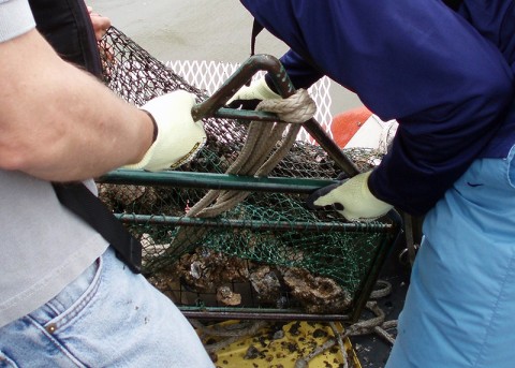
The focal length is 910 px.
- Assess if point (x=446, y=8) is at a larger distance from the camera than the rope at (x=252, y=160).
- No
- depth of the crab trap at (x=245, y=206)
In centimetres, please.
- 216.5 cm
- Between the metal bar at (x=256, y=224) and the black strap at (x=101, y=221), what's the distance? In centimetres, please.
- 57.6 cm
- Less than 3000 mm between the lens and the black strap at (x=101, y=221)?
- Yes
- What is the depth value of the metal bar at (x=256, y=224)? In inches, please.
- 80.5 in
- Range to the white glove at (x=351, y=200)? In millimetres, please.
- 1924 mm
